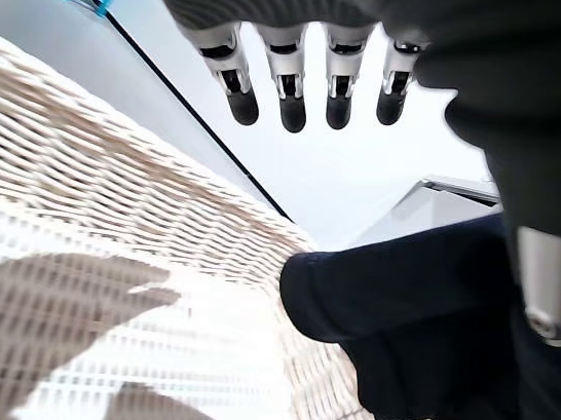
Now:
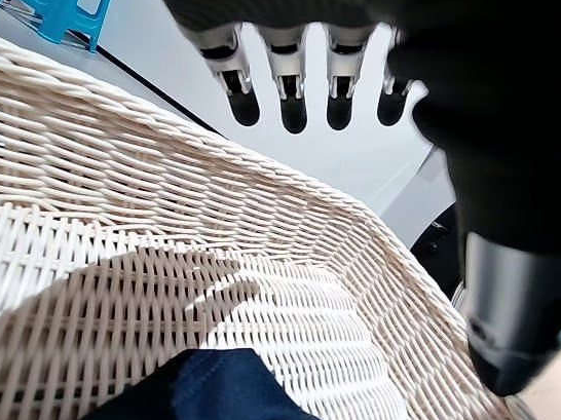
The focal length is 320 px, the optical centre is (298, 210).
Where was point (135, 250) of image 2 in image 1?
[54, 237]
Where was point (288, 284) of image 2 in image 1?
[210, 300]
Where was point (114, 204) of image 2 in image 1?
[46, 189]
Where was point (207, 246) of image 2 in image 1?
[134, 247]
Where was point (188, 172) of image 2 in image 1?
[129, 173]
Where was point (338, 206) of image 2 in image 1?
[280, 234]
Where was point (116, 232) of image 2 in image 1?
[40, 216]
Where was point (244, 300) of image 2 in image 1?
[156, 308]
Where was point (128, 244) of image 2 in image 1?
[50, 231]
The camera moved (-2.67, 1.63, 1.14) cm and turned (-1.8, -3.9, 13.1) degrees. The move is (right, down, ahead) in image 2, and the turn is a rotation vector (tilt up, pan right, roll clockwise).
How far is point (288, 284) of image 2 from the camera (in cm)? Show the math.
In image 1: (210, 300)
Lens distortion: small
With the camera's turn undone = (210, 300) rotated by (1.8, 3.9, -13.1) degrees = (254, 303)
Parallax in x = 254 - 288 = -34 px
Pixels from centre = 254 - 298 = -44 px
Depth = (focal length · move right - pixels from centre · move ahead) / parallax = (320 · (-2.67) - (-44) · 1.14) / (-34) = (-854.4 - (-50.16)) / (-34) = -804.24 / (-34) = 23.7 cm
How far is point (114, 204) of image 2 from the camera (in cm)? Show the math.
In image 1: (46, 189)
Lens distortion: small
With the camera's turn undone = (46, 189) rotated by (1.8, 3.9, -13.1) degrees = (80, 233)
Parallax in x = 80 - 114 = -34 px
Pixels from centre = 80 - 298 = -218 px
Depth = (focal length · move right - pixels from centre · move ahead) / parallax = (320 · (-2.67) - (-218) · 1.14) / (-34) = (-854.4 - (-248.52)) / (-34) = -605.88 / (-34) = 17.8 cm
